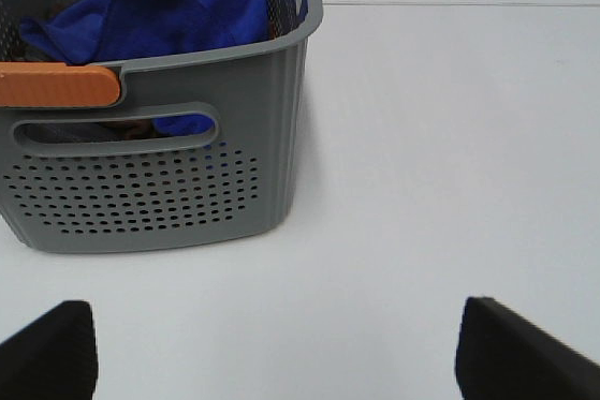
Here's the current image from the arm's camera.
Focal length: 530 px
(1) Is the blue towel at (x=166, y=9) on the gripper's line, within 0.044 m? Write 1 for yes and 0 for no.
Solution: 0
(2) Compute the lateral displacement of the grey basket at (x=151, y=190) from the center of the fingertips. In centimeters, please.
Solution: left by 8.2 cm
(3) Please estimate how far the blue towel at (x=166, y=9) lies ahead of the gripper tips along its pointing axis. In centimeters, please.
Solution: 39.2 cm
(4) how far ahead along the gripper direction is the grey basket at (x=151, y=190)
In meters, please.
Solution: 0.242 m
